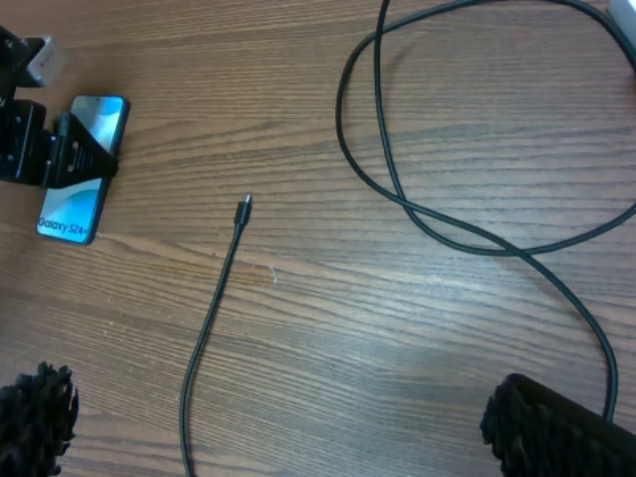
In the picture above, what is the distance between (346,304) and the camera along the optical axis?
13.40 inches

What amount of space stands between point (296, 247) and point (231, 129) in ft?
0.43

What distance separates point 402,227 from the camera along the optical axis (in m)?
0.34

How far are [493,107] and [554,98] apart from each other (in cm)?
4.1

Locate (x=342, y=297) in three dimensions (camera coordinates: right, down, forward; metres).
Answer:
(0.019, 0.046, 0.342)

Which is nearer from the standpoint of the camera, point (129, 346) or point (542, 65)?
point (542, 65)

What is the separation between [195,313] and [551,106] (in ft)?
1.08

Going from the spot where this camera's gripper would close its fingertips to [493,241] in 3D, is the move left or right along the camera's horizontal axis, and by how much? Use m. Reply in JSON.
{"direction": "right", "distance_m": 0.122}

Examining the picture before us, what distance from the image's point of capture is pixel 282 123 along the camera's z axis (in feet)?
1.26

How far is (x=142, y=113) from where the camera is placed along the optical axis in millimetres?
432

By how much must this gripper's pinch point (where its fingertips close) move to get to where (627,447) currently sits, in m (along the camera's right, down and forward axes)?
(0.052, -0.003, -0.028)

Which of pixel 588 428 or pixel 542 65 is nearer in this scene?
pixel 588 428

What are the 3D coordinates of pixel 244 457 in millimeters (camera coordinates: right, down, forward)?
(-59, 175, 339)

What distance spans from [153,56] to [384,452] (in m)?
0.43

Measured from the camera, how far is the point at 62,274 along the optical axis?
424mm

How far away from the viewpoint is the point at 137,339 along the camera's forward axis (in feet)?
1.26

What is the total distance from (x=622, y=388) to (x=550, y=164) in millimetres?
155

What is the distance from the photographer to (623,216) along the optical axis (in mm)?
299

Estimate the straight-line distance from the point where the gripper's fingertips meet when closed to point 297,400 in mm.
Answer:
259

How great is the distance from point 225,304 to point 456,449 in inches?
8.14

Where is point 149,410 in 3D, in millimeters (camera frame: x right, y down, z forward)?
(-149, 152, 370)

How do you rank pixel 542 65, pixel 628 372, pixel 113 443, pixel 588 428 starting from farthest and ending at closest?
pixel 113 443 → pixel 542 65 → pixel 628 372 → pixel 588 428

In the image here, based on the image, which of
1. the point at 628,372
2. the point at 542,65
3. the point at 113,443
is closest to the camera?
the point at 628,372

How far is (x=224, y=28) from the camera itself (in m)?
0.42

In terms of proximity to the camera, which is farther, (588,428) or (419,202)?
(419,202)

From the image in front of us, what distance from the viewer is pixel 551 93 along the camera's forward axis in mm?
328

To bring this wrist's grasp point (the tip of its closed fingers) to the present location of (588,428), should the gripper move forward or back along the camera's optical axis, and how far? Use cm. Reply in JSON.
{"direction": "back", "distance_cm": 2.3}
